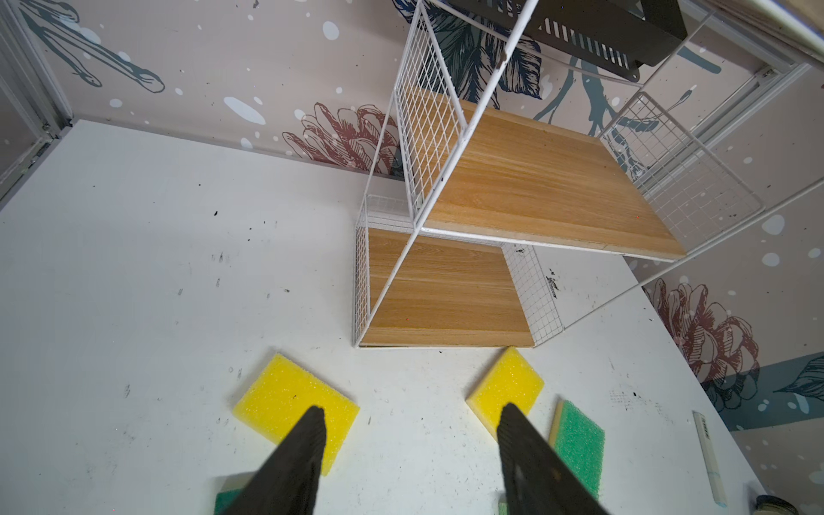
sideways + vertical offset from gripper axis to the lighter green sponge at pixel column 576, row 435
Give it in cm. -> right 23.6 centimetres; down 31.0 centimetres
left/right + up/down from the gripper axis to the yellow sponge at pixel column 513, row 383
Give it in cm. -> right 15.2 centimetres; down 26.0 centimetres
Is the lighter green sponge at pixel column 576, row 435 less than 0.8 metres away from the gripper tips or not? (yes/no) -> yes
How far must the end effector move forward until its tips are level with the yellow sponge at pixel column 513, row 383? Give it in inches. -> approx. 9.1 inches
